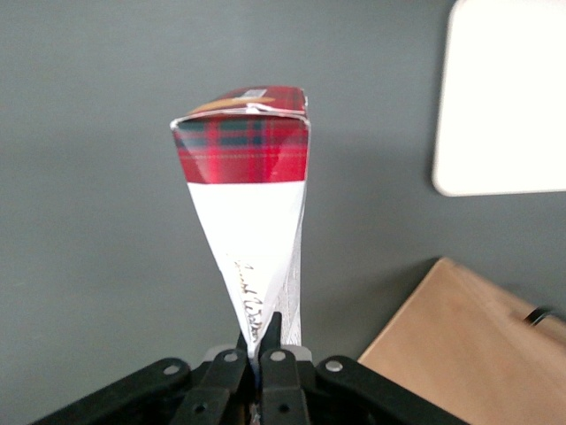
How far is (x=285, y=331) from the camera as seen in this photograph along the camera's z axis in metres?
0.16

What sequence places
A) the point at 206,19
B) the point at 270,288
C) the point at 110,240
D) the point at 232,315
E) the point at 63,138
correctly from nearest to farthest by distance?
the point at 270,288 < the point at 206,19 < the point at 63,138 < the point at 110,240 < the point at 232,315

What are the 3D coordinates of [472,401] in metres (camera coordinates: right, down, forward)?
(0.210, 0.207, 0.383)

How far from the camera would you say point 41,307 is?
23.46 inches

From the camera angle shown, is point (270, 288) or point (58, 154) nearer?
point (270, 288)

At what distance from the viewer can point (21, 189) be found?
51.2 cm

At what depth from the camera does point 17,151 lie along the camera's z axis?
49.0 centimetres

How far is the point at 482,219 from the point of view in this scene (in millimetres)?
528

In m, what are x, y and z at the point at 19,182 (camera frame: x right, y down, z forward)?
(-0.398, -0.051, 0.509)

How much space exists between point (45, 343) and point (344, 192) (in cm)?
60.5

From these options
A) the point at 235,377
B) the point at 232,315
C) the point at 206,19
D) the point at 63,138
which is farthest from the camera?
the point at 232,315

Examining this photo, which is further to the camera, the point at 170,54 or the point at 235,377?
the point at 170,54

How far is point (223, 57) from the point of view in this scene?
44.2 centimetres

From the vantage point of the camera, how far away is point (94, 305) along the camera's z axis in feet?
1.95

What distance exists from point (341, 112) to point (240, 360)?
413 millimetres

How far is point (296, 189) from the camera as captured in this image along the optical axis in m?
0.12

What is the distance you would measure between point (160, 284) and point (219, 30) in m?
0.40

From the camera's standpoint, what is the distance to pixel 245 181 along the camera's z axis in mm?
121

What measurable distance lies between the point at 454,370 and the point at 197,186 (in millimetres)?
436

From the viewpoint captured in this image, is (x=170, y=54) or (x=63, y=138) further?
(x=63, y=138)

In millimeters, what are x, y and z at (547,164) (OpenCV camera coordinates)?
(378, -76, 492)

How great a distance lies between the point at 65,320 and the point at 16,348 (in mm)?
122

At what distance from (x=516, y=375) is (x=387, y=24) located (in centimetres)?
42.7
